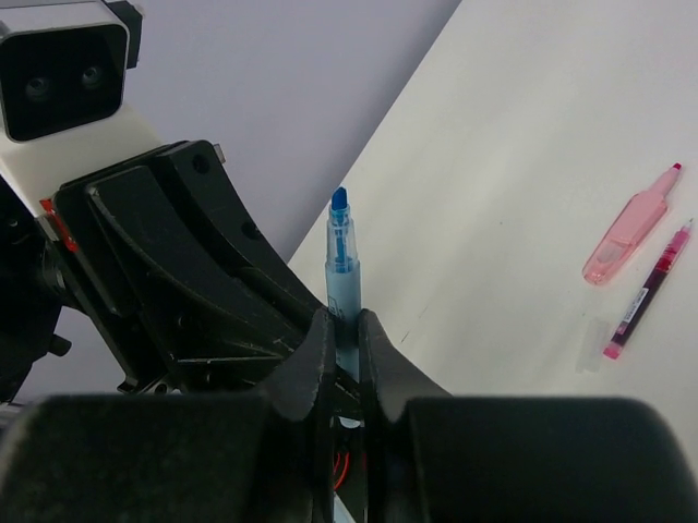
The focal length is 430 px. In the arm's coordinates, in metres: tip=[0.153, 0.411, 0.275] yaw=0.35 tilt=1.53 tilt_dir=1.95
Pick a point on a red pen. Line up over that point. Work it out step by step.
Red pen: at (656, 278)
Going straight down, the gripper lands at: (595, 453)
Offset right in the picture ≈ 0.083 m
Offset up in the picture ≈ 0.109 m
Picture right, in the arm's axes = (cos(yaw), sin(yaw)) = (cos(0.35), sin(0.35)) = (0.939, 0.343)
Picture up, in the arm's axes = (-sin(yaw), cos(yaw)) = (-0.343, 0.939)
Move = offset right * picture right + offset up * picture up = 0.083 * (0.939, 0.343) + 0.109 * (-0.343, 0.939) = (0.041, 0.131) m
Target = tip + move = (0.153, 0.411) + (0.041, 0.131) = (0.194, 0.542) m
Length of the move = sqrt(0.041^2 + 0.131^2) = 0.137 m
Lined up to begin with (within 0.02 m)? 0.137 >= 0.02, so no
